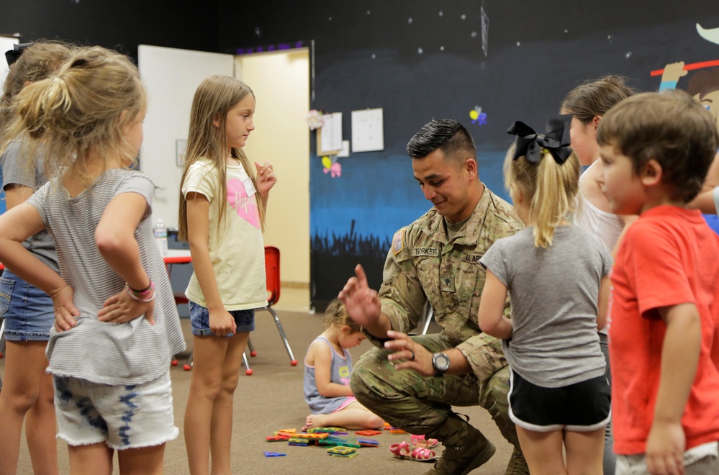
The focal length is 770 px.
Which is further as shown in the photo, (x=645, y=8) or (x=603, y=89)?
(x=645, y=8)

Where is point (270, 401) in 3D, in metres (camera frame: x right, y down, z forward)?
(-0.45, 0.84, 3.91)

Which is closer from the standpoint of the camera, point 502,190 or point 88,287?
point 88,287

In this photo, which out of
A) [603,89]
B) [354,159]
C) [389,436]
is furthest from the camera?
[354,159]

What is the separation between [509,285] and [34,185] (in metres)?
1.36

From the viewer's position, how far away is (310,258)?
287 inches

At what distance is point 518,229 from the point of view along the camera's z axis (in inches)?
97.9

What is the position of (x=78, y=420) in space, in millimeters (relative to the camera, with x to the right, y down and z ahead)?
(-606, 395, 1656)

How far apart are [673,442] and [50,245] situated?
5.25ft

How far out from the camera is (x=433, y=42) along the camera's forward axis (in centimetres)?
653

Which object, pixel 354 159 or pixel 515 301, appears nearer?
pixel 515 301

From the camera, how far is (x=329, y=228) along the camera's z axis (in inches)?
282

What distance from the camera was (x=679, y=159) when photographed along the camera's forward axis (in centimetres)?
127

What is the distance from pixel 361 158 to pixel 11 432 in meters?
5.04

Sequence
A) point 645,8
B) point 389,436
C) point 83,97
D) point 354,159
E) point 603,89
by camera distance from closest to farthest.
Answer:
point 83,97
point 603,89
point 389,436
point 645,8
point 354,159

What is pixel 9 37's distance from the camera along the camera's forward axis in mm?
6262

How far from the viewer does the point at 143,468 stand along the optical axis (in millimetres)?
1686

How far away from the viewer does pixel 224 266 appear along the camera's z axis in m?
2.38

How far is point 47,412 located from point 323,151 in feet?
16.8

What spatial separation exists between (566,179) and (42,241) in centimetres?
137

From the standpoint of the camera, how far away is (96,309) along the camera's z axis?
166cm

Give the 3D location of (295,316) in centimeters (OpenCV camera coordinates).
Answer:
(-59, 72, 702)

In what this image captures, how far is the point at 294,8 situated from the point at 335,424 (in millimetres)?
4959
